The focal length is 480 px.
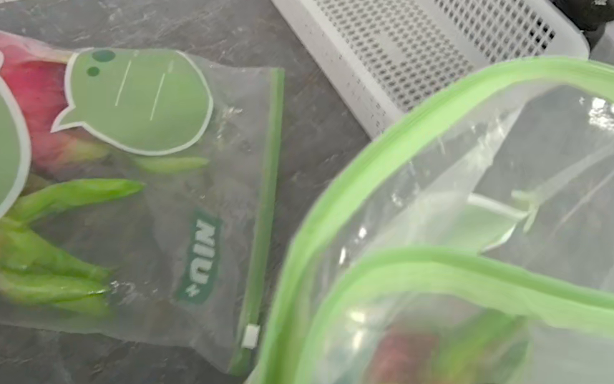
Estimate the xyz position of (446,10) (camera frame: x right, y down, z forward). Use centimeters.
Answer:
(18.6, -22.4, 59.4)

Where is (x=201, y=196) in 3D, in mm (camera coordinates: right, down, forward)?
(-79, 1, 409)

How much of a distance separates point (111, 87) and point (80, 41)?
0.552 ft

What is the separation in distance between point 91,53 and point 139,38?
147mm

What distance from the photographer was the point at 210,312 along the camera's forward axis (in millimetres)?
399

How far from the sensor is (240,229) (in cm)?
42.0

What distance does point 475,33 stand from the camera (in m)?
0.568

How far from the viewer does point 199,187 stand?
410 mm

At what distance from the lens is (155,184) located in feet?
1.279

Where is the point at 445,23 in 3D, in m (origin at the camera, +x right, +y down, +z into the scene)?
(0.184, -0.207, 0.596)

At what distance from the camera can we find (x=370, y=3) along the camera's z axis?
1.985ft

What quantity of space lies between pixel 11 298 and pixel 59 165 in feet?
0.269

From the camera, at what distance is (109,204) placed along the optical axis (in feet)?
1.223

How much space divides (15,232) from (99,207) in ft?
0.156

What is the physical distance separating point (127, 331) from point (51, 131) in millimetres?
140

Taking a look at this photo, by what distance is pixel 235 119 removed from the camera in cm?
44.9

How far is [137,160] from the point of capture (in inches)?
15.23
